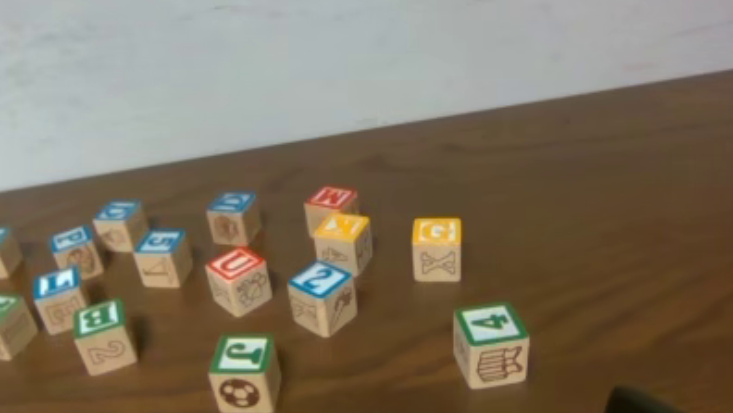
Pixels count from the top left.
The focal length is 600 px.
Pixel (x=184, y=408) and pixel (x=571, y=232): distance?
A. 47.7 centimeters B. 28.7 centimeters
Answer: B. 28.7 centimeters
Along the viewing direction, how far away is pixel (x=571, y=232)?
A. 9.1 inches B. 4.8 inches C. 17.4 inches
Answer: C. 17.4 inches
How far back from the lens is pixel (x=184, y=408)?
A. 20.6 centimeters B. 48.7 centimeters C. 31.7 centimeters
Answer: C. 31.7 centimeters
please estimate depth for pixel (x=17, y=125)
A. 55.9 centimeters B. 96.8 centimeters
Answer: A. 55.9 centimeters
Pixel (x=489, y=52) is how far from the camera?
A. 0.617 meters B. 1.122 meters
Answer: A. 0.617 meters
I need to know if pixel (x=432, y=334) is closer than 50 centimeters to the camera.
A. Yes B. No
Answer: A. Yes
